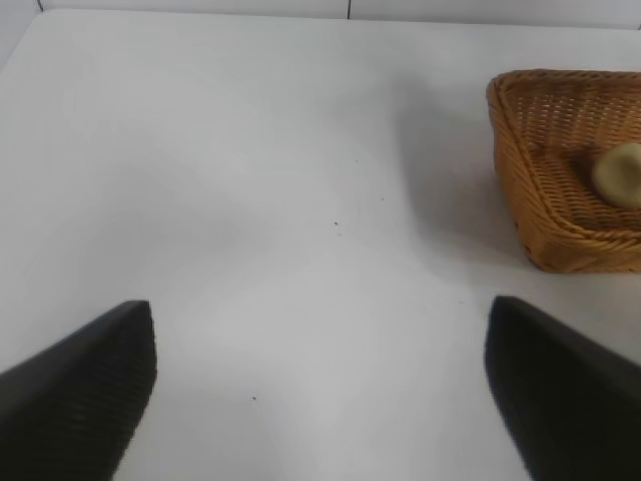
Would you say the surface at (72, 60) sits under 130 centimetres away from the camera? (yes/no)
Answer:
yes
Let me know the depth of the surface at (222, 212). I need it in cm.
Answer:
~46.0 centimetres
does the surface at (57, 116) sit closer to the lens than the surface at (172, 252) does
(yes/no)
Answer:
no
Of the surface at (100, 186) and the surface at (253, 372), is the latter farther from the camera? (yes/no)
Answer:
no
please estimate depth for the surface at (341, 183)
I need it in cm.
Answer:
~49.0 centimetres
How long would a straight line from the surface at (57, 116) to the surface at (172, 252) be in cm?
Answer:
~21.6 centimetres
